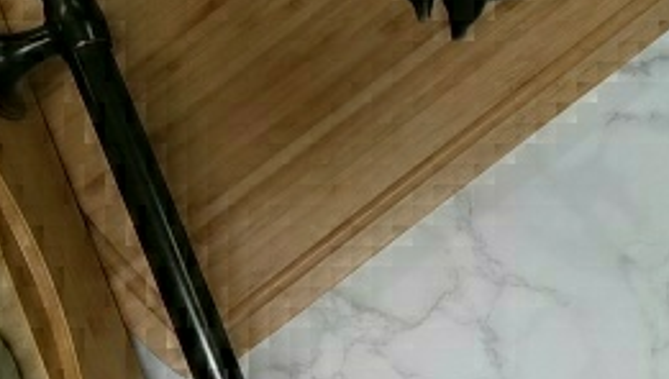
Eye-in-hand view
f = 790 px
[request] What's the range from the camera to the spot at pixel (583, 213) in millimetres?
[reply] about 447 mm
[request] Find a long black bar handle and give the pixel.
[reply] (139, 195)
